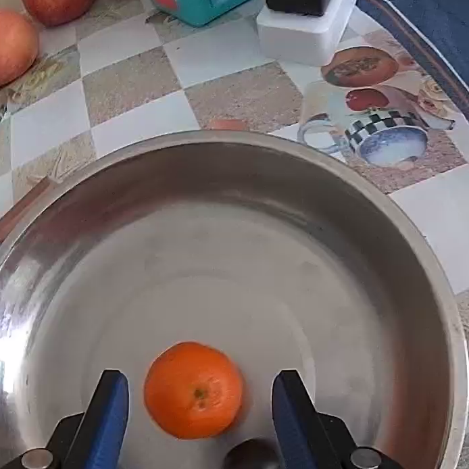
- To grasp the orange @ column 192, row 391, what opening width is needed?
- approx. 4 cm
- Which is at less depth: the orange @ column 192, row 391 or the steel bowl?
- the orange
